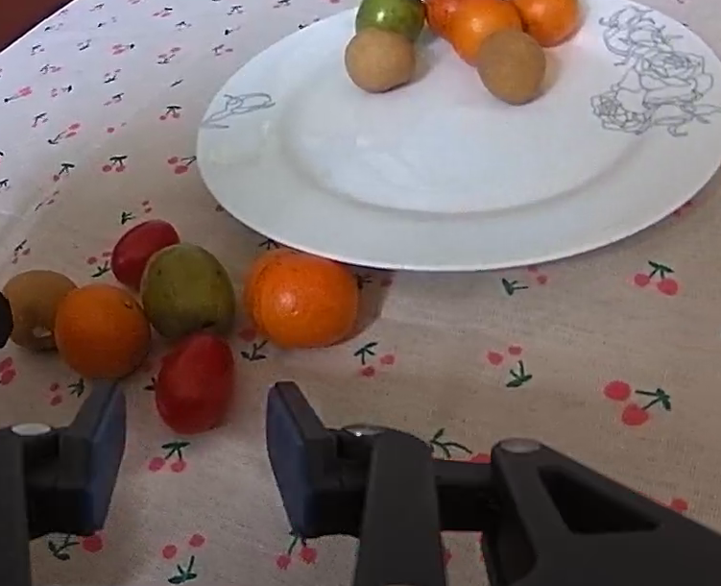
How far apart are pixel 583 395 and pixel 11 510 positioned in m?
0.146

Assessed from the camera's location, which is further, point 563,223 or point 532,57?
point 532,57

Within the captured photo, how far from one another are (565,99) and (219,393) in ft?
0.558

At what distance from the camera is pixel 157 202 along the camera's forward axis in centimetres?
27.6

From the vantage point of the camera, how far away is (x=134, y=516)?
0.583 ft

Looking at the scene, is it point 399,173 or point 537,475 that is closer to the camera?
point 537,475

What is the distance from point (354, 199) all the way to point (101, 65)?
229 mm

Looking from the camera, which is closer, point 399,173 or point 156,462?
point 156,462

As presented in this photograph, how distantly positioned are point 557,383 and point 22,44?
419 mm

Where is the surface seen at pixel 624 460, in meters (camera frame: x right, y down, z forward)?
(0.066, 0.041, 0.164)

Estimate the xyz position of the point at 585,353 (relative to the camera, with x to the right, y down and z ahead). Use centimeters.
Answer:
(6.2, 1.7, 18.9)

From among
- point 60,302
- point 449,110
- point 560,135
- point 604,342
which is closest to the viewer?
point 604,342

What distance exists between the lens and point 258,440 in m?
0.189

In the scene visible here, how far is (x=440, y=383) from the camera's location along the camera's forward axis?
0.626 feet

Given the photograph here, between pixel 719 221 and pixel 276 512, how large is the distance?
160mm

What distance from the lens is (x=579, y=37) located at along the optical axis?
0.948 ft

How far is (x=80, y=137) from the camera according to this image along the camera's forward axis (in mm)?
322

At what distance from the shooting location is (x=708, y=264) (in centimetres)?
20.0

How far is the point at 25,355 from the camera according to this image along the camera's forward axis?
0.741 ft

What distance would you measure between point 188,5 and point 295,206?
0.260 metres

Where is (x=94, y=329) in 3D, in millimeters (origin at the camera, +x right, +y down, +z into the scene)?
(-78, 11, 201)

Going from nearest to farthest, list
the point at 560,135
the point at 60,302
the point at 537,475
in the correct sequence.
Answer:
the point at 537,475
the point at 60,302
the point at 560,135

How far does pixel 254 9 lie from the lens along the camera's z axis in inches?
15.61
